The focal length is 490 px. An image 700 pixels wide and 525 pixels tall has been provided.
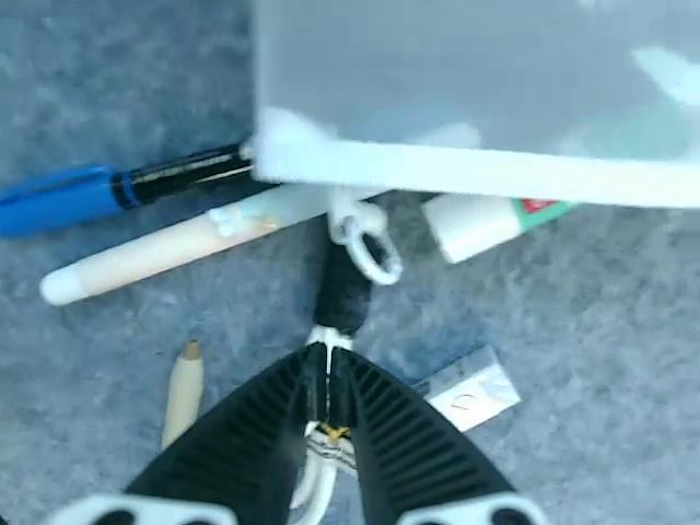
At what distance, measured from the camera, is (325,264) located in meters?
0.155

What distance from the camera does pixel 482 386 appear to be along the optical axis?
0.153 m

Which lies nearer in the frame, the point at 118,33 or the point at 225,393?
the point at 118,33

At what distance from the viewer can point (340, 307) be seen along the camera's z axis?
0.149 meters

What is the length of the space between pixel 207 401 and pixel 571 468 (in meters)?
0.132

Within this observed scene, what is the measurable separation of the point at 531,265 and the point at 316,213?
2.75 inches

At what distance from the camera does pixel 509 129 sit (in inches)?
5.72

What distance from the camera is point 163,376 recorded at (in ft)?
0.566

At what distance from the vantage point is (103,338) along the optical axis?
16.8cm

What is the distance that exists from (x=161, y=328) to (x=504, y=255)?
11.6cm

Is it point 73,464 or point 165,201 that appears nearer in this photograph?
point 165,201

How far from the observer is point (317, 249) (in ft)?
0.517

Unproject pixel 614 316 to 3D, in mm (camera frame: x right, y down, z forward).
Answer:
(82, 18, 162)

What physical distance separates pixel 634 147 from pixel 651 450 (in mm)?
108

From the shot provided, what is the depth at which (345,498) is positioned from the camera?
185mm

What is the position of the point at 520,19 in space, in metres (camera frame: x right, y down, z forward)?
(0.043, -0.067, 0.137)

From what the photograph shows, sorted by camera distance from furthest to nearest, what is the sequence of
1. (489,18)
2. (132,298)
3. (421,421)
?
(132,298) → (489,18) → (421,421)

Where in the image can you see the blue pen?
(120, 184)
